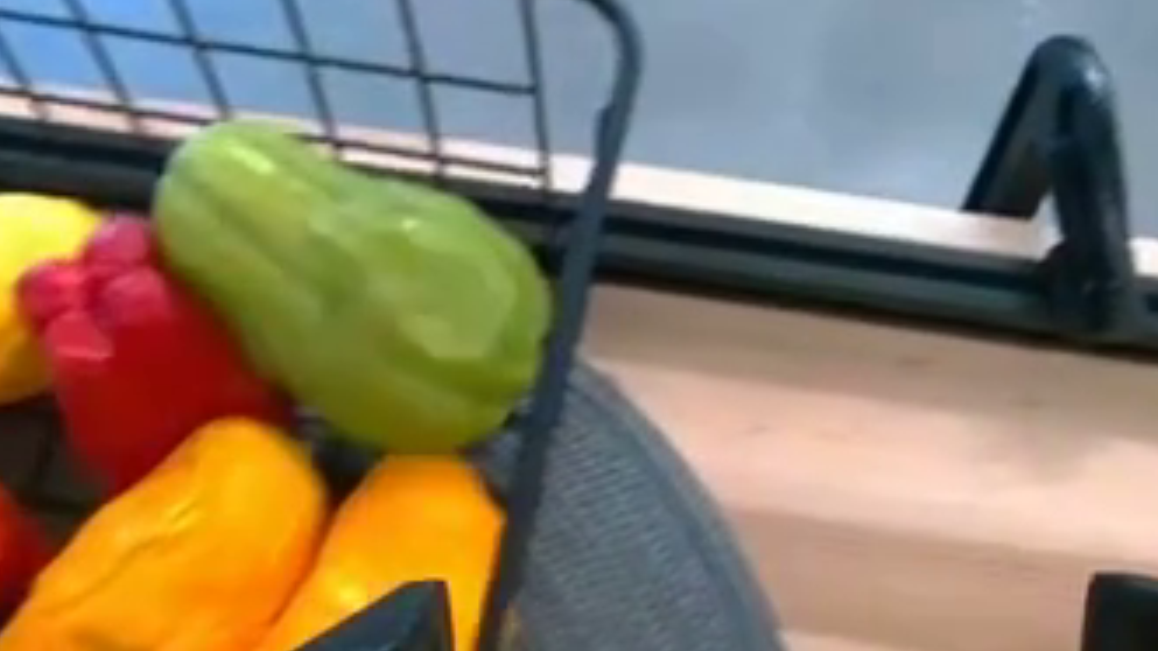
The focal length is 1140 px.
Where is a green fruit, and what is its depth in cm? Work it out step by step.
Pixel: (379, 299)
Edges: (298, 401), (386, 180)
Size in the image = √((386 − 298)² + (401 − 180)²) = 238 px
Real size ≈ 6.0 cm
Depth = focal length × real size ÷ size in the image = 1140 × 6.0 ÷ 238 = 28.7 cm
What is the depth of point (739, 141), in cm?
137.8
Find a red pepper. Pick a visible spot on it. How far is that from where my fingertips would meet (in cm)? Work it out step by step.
Where the fingertips would meet: at (778, 622), depth ≈ 10.9 cm
Red pepper: at (145, 358), depth ≈ 27.8 cm
Forward = object depth − fingertip depth = 27.8 − 10.9 = 16.9 cm
Right of the fingertips ≈ -13.9 cm
Down from the fingertips ≈ -3.6 cm
Straight-line distance = √(forward² + right² + down²) = √(16.9² + (-13.9)² + (-3.6)²) = 22.2 cm
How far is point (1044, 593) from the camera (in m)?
0.32
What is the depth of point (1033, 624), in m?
0.32
